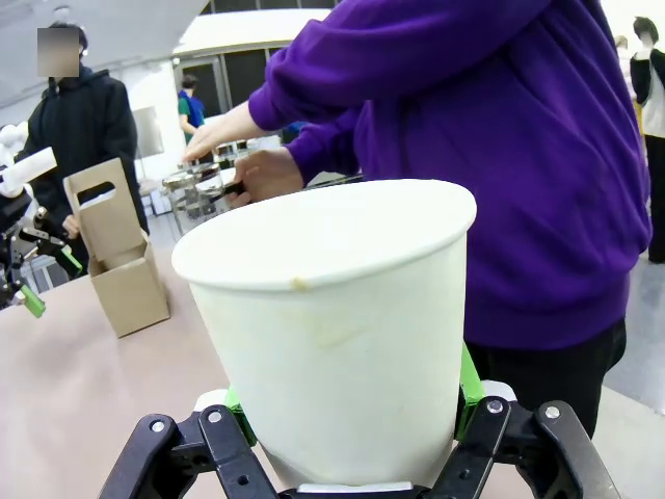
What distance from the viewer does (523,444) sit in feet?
0.27

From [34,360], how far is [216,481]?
0.39m

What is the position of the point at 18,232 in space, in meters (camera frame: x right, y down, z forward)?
(-0.374, -0.030, 0.341)

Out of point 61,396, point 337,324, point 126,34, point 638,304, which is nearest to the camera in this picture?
point 337,324

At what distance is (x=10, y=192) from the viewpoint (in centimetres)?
30.2

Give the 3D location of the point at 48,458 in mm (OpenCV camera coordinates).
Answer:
(-266, 189, 246)

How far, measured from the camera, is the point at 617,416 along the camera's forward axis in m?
1.04

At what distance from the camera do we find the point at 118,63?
15.694 feet

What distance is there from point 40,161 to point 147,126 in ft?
19.87

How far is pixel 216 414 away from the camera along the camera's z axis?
0.10 meters

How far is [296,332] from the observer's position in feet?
0.22

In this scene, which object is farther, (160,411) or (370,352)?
(160,411)

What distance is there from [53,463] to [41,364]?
0.22 m

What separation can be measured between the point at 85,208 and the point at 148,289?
0.16m

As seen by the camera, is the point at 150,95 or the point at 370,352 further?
the point at 150,95

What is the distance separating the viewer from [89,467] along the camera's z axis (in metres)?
0.24

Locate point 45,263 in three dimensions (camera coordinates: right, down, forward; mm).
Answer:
(-1486, 32, 1570)

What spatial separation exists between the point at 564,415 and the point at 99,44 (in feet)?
17.68

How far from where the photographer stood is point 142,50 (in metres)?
4.57

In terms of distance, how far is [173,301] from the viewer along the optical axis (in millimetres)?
532

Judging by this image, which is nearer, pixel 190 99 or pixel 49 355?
pixel 49 355

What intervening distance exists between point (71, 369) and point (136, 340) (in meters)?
0.10

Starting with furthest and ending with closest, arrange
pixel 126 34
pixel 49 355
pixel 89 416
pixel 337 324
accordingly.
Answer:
pixel 126 34 > pixel 49 355 > pixel 89 416 > pixel 337 324
